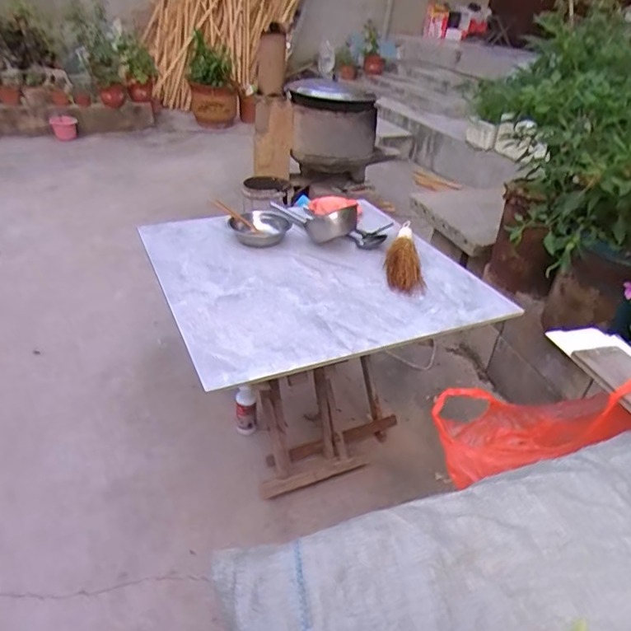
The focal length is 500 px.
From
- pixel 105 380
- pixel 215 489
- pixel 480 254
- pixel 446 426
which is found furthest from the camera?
pixel 480 254

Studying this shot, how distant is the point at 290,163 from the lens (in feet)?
8.880

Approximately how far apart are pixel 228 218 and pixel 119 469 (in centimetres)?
74.6

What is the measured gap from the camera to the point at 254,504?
127.8cm

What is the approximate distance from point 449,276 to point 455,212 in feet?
2.275

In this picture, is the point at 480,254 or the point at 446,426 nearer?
the point at 446,426

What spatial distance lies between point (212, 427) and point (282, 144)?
5.623 feet

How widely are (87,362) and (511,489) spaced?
1.533m

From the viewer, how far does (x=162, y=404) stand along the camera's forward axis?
4.942ft

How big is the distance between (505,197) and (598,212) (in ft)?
1.077

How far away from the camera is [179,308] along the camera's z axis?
3.654ft

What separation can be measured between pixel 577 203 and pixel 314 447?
93.2 cm

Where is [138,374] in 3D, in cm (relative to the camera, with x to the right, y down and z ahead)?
(-57.4, 19.1, 162.6)

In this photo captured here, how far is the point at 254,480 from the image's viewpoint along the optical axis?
4.354 ft

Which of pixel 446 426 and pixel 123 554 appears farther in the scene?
pixel 123 554

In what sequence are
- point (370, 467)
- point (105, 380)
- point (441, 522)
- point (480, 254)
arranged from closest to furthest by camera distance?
1. point (441, 522)
2. point (370, 467)
3. point (105, 380)
4. point (480, 254)

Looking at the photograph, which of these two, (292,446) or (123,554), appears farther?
(292,446)

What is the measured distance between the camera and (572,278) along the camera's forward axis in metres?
1.329

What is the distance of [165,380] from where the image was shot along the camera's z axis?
1621 millimetres

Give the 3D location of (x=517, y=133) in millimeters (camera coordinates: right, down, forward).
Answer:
(636, -574, 1574)

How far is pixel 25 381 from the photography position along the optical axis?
160.4 cm

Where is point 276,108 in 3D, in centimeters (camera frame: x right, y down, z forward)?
(-19.3, -102.1, 246.6)

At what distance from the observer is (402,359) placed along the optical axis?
186.5 cm
